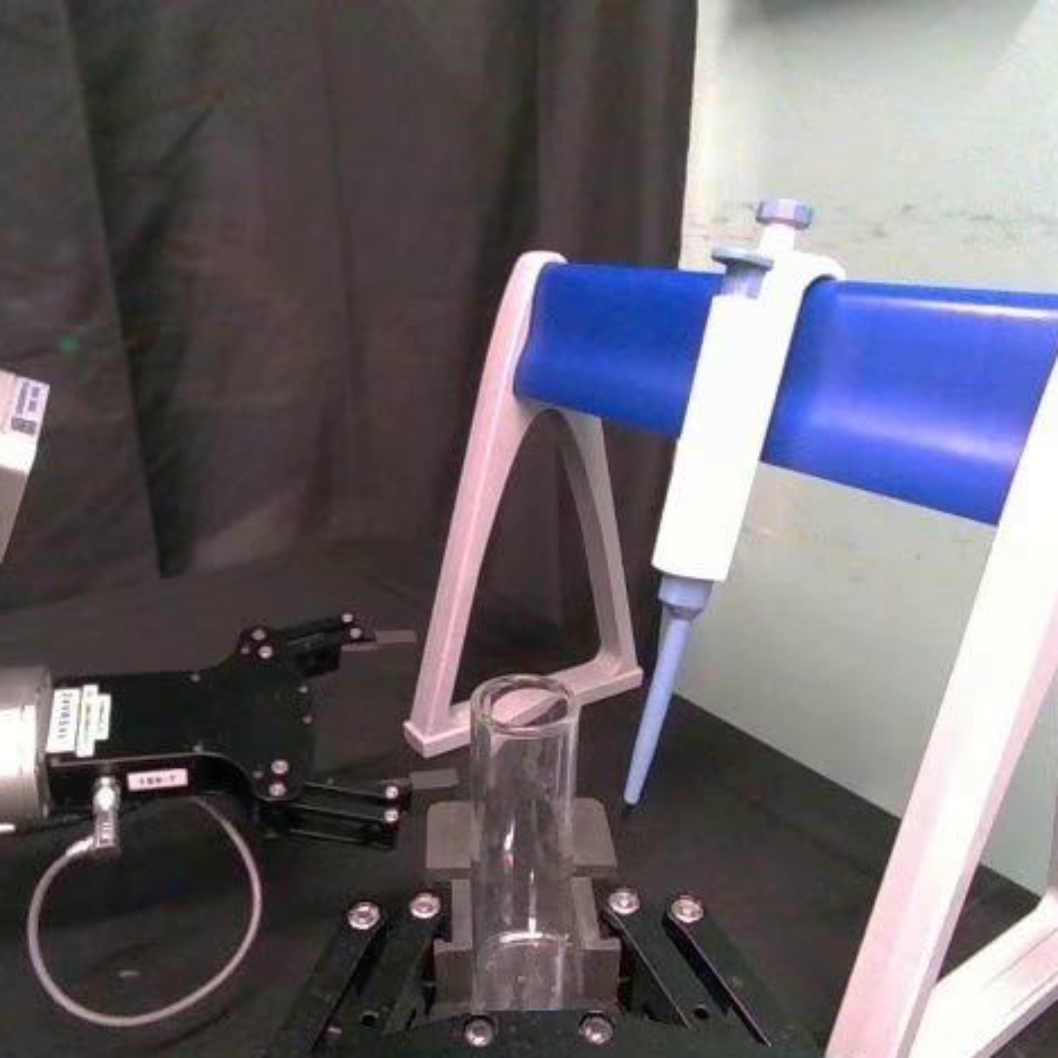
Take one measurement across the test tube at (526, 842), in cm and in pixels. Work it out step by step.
True span ≈ 1.5 cm
Endpoints: (473, 843), (570, 842)
Span in the image = √((570 − 473)² + (843 − 842)²) = 97 px
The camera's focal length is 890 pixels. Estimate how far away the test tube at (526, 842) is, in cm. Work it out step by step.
Depth = focal length × true span / span in the image = 890 × 1.5 / 97 = 13.8 cm
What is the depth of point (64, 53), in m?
0.576
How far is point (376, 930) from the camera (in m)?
0.129
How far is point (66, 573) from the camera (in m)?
0.710
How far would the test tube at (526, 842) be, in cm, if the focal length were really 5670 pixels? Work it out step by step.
Depth = focal length × true span / span in the image = 5670 × 1.5 / 97 = 87.7 cm
